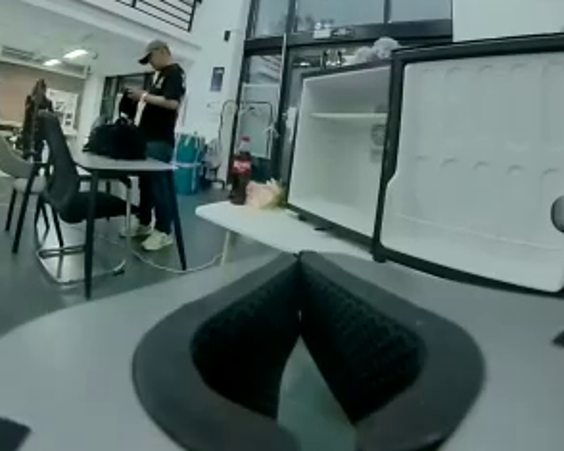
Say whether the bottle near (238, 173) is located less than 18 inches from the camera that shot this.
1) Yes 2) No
2) No
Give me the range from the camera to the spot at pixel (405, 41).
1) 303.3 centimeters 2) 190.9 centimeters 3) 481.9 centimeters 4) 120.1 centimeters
1) 303.3 centimeters
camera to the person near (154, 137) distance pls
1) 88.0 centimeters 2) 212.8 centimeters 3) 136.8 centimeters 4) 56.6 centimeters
2) 212.8 centimeters
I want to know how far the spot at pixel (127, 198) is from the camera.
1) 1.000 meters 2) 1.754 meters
2) 1.754 meters
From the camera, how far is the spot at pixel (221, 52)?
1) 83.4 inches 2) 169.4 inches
2) 169.4 inches
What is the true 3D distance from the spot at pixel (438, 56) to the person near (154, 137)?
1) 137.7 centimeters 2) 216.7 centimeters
2) 216.7 centimeters
